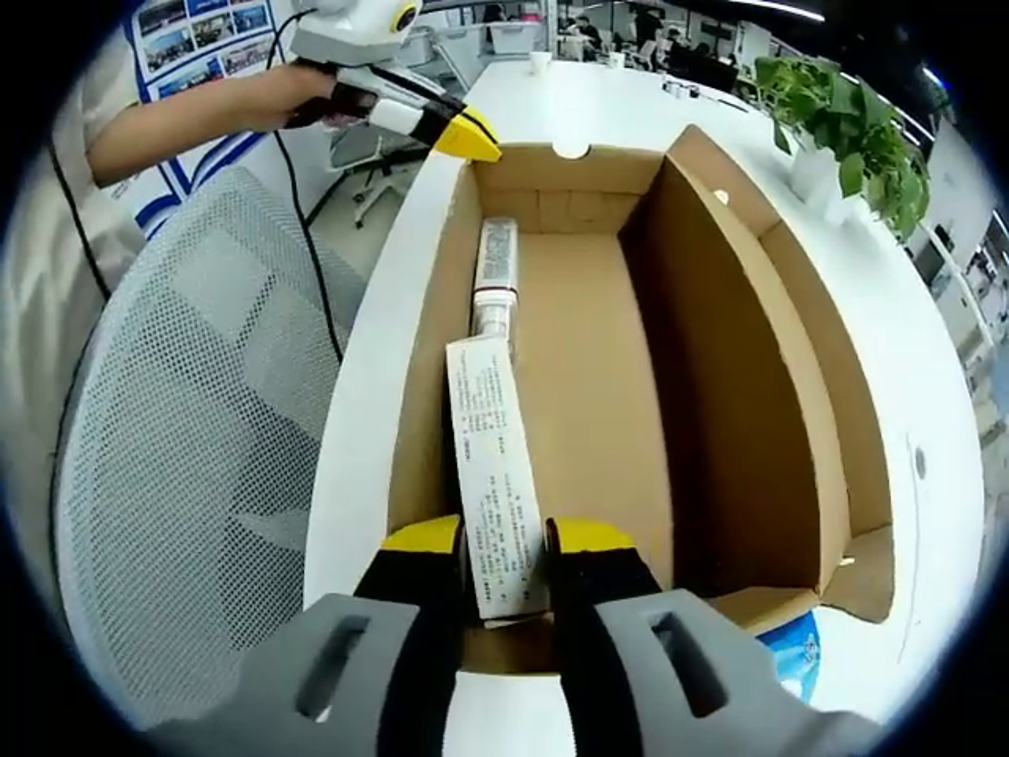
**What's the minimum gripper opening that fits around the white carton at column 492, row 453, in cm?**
Maybe 2.7 cm.

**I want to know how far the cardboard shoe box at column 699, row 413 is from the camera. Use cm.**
Estimated at 17.0 cm.

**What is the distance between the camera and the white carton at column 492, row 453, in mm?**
About 124 mm.

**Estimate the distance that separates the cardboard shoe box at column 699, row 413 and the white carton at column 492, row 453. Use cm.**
Somewhere around 12.7 cm.

